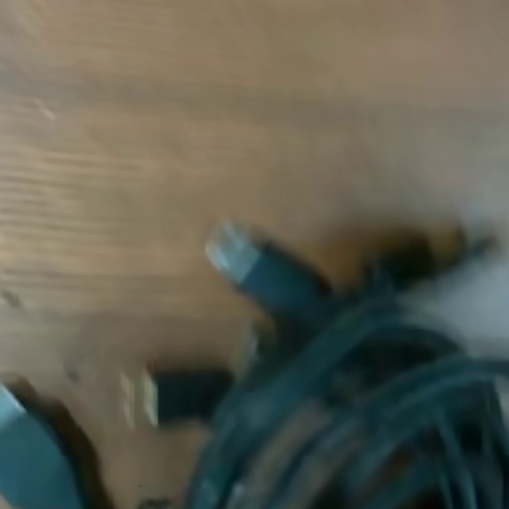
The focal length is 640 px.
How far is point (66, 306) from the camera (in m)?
0.168
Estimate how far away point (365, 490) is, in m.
0.168
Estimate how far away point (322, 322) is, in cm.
16.8
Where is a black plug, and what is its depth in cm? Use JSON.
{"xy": [28, 462], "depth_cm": 16.2}
